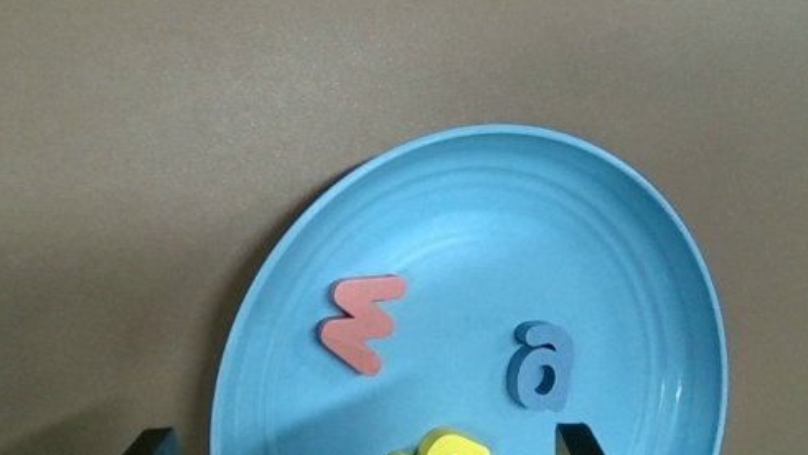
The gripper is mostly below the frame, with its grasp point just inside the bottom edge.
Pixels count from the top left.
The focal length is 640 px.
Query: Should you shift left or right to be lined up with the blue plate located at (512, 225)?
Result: right
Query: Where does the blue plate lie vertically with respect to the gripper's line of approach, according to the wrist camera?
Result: 0.042 m up
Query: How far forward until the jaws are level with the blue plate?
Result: ~0.082 m
